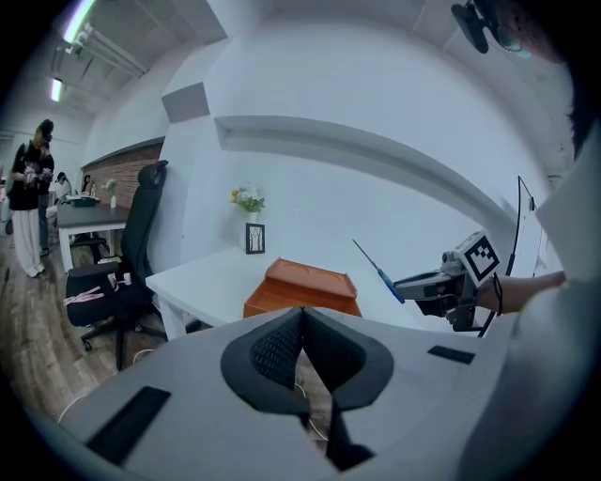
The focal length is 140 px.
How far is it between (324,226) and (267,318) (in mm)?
775

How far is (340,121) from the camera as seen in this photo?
1.958ft

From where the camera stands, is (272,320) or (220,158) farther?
(220,158)

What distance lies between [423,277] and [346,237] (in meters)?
0.606

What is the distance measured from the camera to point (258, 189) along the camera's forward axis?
66.4 centimetres

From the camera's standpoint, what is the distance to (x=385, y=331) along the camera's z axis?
68mm

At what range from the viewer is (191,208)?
741 mm

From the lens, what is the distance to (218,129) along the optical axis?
73.6 cm

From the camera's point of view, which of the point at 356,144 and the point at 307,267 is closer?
the point at 307,267

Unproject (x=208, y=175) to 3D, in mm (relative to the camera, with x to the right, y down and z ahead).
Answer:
(-623, -435, 799)

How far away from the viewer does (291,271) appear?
0.424 meters

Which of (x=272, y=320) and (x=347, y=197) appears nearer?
(x=272, y=320)

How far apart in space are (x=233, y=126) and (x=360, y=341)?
3.915 ft

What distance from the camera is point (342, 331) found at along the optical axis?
0.235ft

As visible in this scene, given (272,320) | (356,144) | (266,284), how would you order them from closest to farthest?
1. (272,320)
2. (266,284)
3. (356,144)

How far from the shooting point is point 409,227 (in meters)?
0.785

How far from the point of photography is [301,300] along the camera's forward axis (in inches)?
14.67

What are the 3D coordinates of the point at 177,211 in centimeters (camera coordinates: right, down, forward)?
(-77.0, -17.7, 71.3)

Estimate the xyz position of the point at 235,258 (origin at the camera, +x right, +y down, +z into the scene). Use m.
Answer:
(-0.304, 0.086, 0.613)

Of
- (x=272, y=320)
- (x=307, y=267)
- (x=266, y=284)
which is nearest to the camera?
(x=272, y=320)

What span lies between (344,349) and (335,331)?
0.011m

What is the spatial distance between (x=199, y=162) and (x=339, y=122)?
2.768ft

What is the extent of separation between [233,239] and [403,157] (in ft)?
4.016
